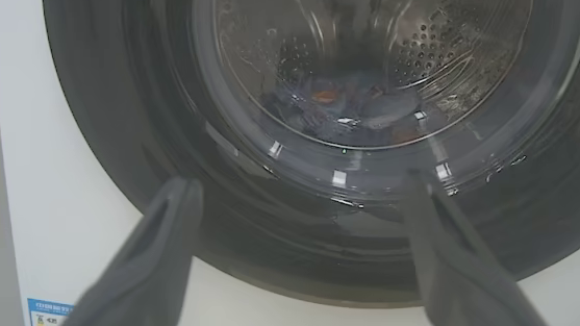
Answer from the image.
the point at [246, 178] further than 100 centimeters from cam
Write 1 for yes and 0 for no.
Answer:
0
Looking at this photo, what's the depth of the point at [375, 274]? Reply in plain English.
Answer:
Its depth is about 43.7 centimeters.
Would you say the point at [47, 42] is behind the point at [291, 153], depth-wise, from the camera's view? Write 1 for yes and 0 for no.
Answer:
0
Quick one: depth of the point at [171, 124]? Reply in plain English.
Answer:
Estimated at 39.1 centimeters.
